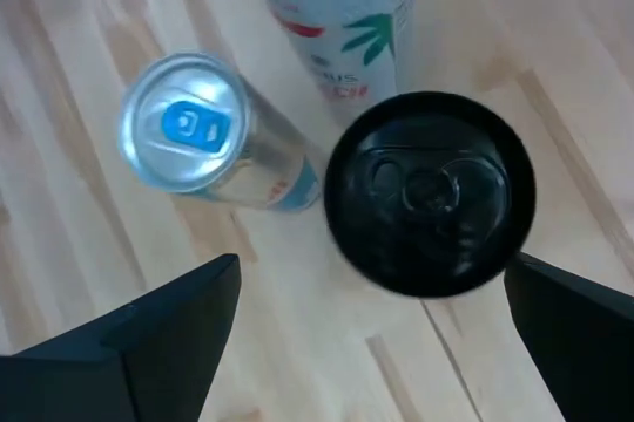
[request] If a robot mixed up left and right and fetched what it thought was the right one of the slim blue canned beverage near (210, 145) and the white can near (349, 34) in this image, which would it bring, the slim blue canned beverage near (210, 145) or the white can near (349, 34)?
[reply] The slim blue canned beverage.
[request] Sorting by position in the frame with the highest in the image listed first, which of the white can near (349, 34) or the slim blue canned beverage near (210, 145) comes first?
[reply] The white can.
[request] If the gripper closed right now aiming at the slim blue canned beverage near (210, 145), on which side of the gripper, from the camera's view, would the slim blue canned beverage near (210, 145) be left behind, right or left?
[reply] Left.
